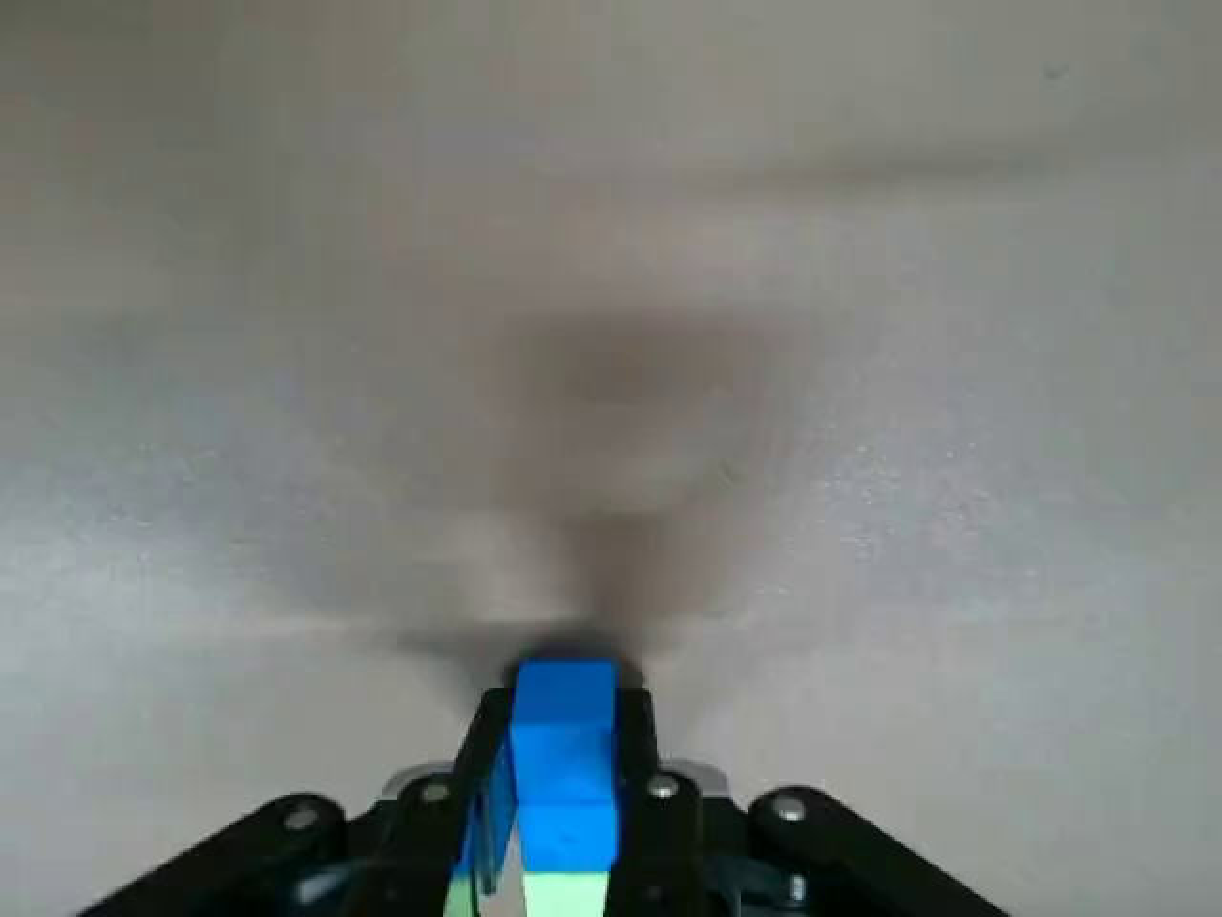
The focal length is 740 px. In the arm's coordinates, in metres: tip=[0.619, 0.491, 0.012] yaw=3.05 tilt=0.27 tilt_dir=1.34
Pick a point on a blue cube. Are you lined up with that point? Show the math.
Blue cube: at (566, 738)
Spot straight below the gripper: (573, 720)
Offset right in the picture: about 0.001 m
Offset up in the picture: about 0.014 m (as if seen from straight overhead; perspective puts the point's pixel below the landing spot)
Picture right, in the arm's axes = (cos(yaw), sin(yaw)) = (cos(3.05), sin(3.05)) = (-0.996, 0.091)
Picture up, in the arm's axes = (-sin(yaw), cos(yaw)) = (-0.091, -0.996)
Move = offset right * picture right + offset up * picture up = 0.001 * (-0.996, 0.091) + 0.014 * (-0.091, -0.996) = (-0.002, -0.014) m
Target = tip + move = (0.619, 0.491) + (-0.002, -0.014) = (0.617, 0.477) m
Length of the move = sqrt((-0.002)^2 + (-0.014)^2) = 0.014 m
Lined up (within 0.02 m)? 0.014 < 0.02, so yes
